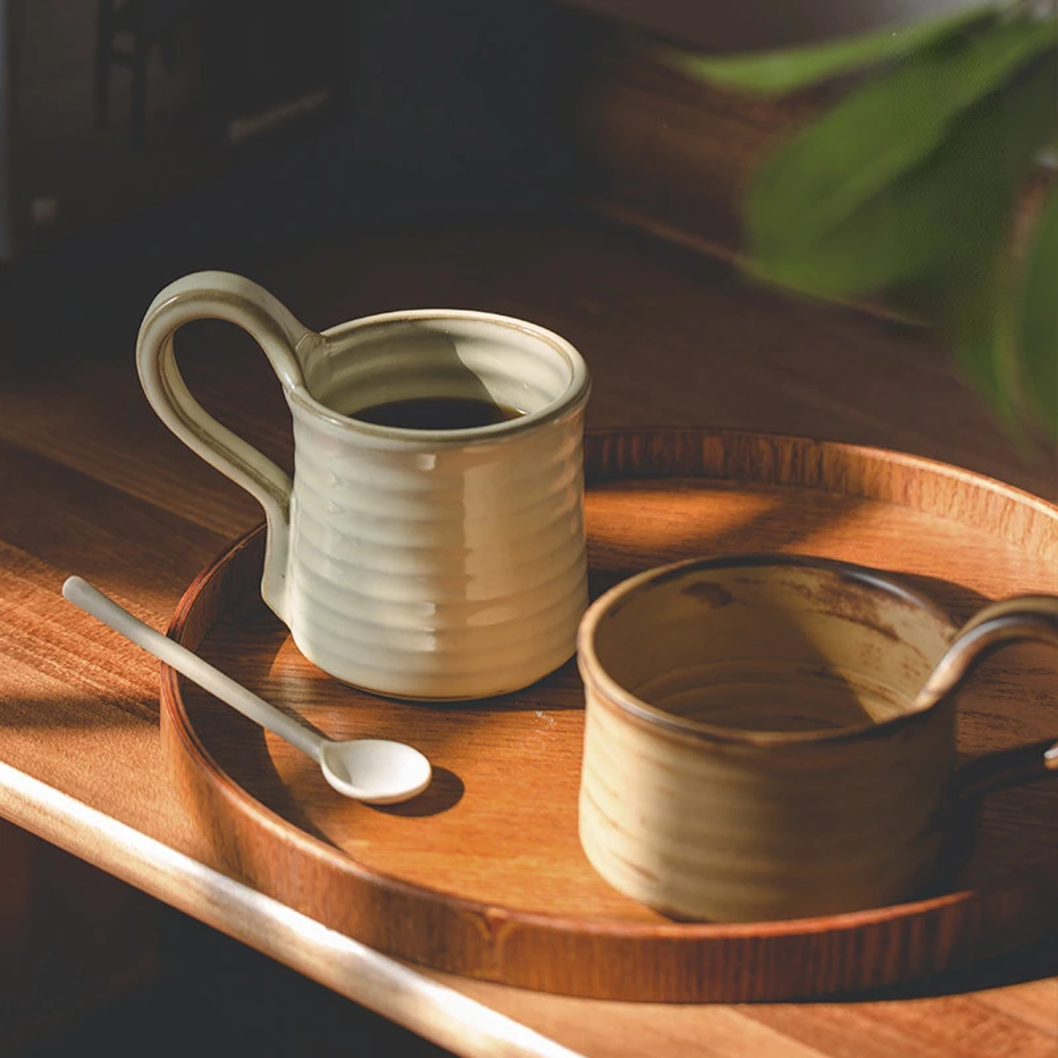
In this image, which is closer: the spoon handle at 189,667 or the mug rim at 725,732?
The nearer one is the mug rim.
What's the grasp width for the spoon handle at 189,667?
6 mm, roughly.
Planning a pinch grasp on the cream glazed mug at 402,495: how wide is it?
Somewhere near 109 mm.
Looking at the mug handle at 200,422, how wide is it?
My estimate is 42 mm.
